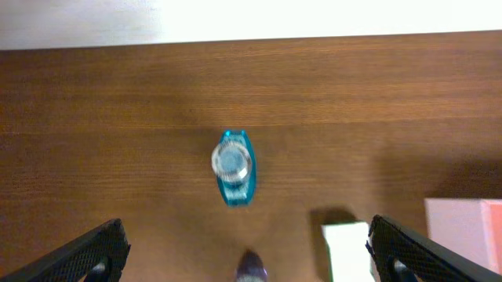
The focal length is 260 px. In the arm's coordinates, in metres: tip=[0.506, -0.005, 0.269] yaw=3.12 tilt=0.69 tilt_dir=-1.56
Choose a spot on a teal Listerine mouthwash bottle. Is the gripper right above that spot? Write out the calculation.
Teal Listerine mouthwash bottle: pixel (232, 157)
Where the gripper would land: (255, 210)
Offset right in the picture ≈ -0.017 m
Offset up in the picture ≈ 0.046 m
Picture right, in the arm's axes = (cos(yaw), sin(yaw)) = (cos(3.12), sin(3.12)) = (-1.000, 0.022)
Picture up, in the arm's axes = (-sin(yaw), cos(yaw)) = (-0.022, -1.000)
Move = offset right × picture right + offset up × picture up = -0.017 × (-1.000, 0.022) + 0.046 × (-0.022, -1.000) = (0.016, -0.046) m
New position = tip + move = (0.506, -0.005) + (0.016, -0.046) = (0.522, -0.051) m
Distance to move = √(0.016² + (-0.046)²) = 0.049 m
Lined up (within 0.02 m)? 0.049 ≥ 0.02, so no
